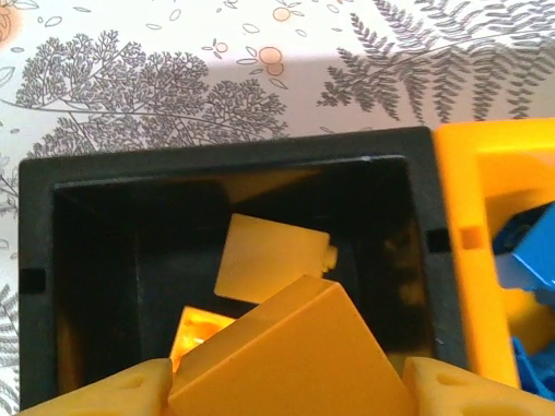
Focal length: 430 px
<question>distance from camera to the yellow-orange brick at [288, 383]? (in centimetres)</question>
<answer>around 7.7cm</answer>
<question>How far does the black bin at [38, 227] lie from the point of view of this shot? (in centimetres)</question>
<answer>around 11.5cm</answer>
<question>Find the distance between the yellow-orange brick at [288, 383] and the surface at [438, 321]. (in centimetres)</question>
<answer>around 5.6cm</answer>
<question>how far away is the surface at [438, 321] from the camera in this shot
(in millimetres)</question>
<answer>around 115mm</answer>
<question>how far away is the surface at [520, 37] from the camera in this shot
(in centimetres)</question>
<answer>around 22.6cm</answer>
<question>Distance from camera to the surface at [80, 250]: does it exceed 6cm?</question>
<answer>yep</answer>
